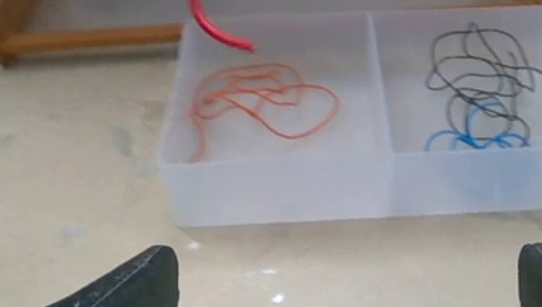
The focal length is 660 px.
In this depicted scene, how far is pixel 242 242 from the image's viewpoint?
0.430 metres

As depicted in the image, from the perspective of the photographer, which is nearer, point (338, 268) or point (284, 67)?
point (338, 268)

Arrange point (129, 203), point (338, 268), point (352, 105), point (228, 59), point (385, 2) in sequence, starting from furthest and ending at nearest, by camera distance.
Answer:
1. point (385, 2)
2. point (228, 59)
3. point (352, 105)
4. point (129, 203)
5. point (338, 268)

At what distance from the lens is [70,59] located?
60.8 cm

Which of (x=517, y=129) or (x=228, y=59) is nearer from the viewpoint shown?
(x=517, y=129)

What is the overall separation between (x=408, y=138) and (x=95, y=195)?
0.227 metres

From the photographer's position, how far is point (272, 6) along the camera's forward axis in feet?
2.108

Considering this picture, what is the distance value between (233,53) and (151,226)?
6.77 inches

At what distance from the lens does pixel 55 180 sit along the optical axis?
0.492 m

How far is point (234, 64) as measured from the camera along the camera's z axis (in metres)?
0.557

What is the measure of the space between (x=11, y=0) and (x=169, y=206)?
31.2 cm

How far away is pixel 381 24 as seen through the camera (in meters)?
0.523

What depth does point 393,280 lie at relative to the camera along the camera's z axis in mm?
394

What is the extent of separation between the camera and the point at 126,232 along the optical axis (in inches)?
17.59

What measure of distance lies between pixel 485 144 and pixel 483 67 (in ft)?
0.295

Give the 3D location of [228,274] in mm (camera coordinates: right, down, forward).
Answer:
(-25, 75, 411)

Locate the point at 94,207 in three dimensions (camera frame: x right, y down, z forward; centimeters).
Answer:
(-11.9, 3.8, 46.6)
